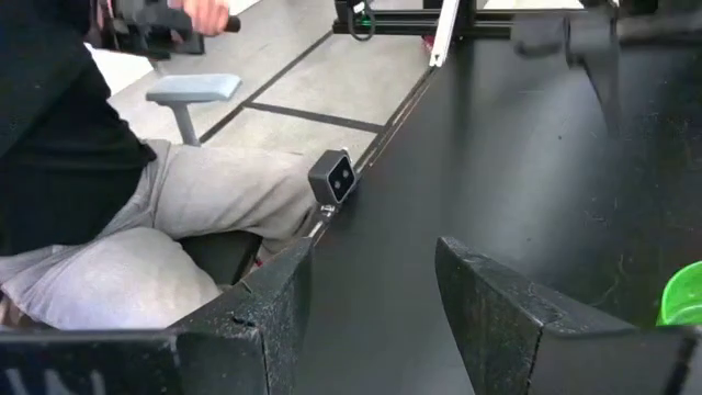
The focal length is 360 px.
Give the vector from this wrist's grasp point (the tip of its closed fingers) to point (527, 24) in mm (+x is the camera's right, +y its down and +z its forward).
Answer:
(114, -138, 140)

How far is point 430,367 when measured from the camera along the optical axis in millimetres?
273

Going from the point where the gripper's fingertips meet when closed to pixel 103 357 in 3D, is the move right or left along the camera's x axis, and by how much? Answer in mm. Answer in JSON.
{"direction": "left", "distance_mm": 35}

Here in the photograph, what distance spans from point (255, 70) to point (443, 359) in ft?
9.243

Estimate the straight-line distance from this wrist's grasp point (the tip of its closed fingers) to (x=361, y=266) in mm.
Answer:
245

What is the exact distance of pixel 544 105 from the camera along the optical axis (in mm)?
457

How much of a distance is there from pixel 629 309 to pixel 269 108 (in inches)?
88.60

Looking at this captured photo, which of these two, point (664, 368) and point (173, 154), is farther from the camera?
point (173, 154)

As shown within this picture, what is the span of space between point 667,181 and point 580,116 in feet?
0.405

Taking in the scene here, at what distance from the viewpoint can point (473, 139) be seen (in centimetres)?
44.0

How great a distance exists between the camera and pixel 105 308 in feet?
1.910

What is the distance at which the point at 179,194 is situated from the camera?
0.751 m

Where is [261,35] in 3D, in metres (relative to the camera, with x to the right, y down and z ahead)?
(-0.795, -1.448, 3.235)

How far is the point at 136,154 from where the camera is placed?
0.734m

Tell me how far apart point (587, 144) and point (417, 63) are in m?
2.044

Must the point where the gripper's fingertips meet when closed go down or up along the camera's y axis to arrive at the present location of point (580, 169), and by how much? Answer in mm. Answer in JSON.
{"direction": "up", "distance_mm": 46}

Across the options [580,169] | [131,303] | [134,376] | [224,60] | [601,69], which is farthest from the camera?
[224,60]

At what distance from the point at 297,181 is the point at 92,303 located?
40.9 centimetres

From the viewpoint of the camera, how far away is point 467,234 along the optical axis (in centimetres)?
34.7

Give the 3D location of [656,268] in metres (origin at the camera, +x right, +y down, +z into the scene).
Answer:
(0.247, 0.058, 0.286)

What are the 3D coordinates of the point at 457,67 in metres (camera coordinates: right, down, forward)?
(0.172, -0.204, 0.568)

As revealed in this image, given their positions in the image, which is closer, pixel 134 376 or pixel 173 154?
pixel 134 376

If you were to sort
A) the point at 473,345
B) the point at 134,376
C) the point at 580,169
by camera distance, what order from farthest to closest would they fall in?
1. the point at 580,169
2. the point at 473,345
3. the point at 134,376

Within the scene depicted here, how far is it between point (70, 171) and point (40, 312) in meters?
0.256

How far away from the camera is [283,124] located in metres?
2.121

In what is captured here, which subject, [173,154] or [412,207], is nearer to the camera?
[412,207]

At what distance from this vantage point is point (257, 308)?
0.064 metres
